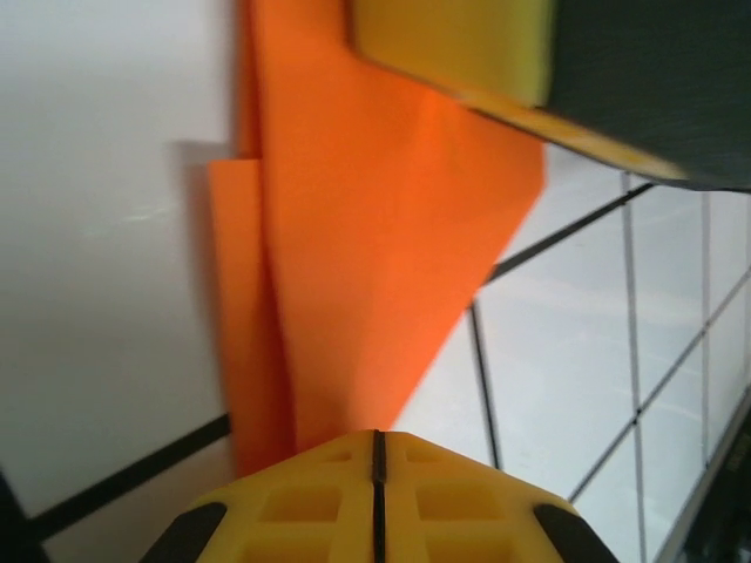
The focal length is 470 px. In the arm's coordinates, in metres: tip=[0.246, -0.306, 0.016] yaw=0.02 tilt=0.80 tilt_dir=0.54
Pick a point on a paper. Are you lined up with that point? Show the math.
Paper: at (364, 235)
Going straight down, the gripper lands at: (351, 438)
Error right in the image ≈ 0.002 m
Error up in the image ≈ 0.044 m
Image right, in the arm's axes = (cos(yaw), sin(yaw)) = (cos(0.02), sin(0.02)) = (1.000, 0.020)
Image up, in the arm's axes = (-sin(yaw), cos(yaw)) = (-0.020, 1.000)
Move = error right × image right + error up × image up = 0.002 × (1.000, 0.020) + 0.044 × (-0.020, 1.000) = (0.001, 0.044) m
New position = tip + move = (0.246, -0.306) + (0.001, 0.044) = (0.247, -0.262) m
Distance to move = √(0.001² + 0.044²) = 0.044 m
Lined up (within 0.02 m)? 0.044 ≥ 0.02, so no
